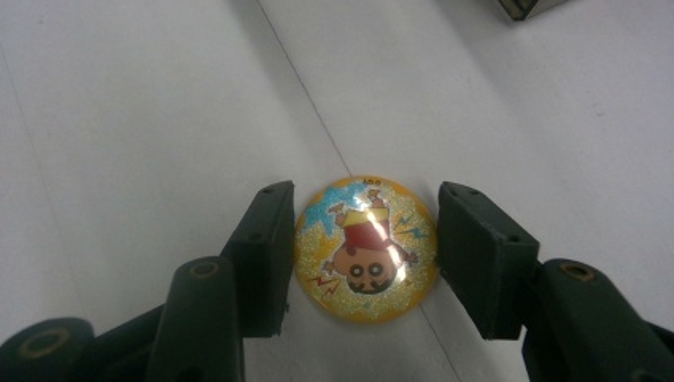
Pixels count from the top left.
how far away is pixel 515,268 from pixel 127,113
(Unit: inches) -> 5.0 in.
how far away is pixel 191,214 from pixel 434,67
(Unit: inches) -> 3.8 in.
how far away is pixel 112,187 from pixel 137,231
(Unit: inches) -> 0.7 in.
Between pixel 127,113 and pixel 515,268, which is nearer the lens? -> Pixel 515,268.
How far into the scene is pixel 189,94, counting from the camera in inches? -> 4.8 in.
